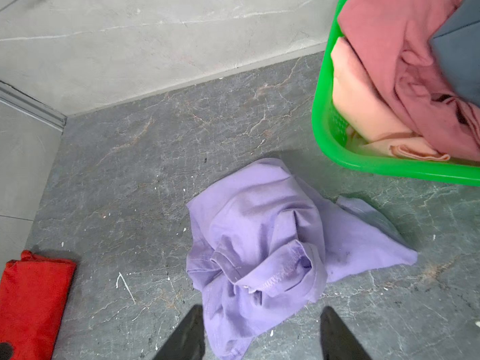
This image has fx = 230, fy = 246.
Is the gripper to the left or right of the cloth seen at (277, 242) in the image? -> left
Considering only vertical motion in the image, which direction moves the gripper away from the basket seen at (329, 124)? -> down
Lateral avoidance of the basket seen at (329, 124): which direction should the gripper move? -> left
